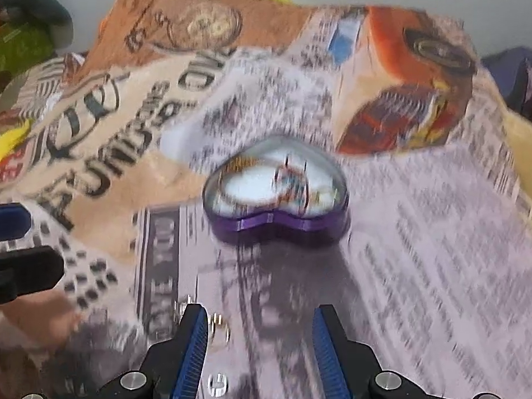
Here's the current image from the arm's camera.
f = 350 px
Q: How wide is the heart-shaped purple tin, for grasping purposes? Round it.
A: About 4 in
